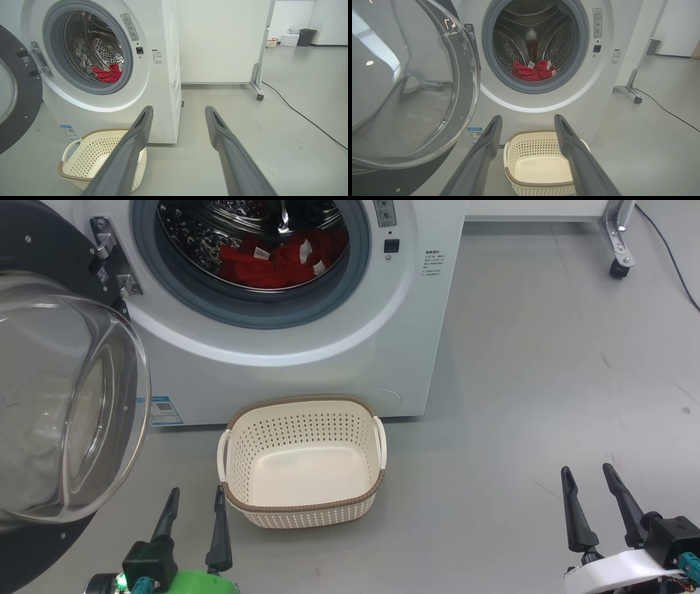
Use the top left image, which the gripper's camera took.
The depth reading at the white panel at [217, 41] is 92 centimeters.
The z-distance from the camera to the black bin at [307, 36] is 216 centimeters.
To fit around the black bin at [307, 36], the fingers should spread 21 centimeters.
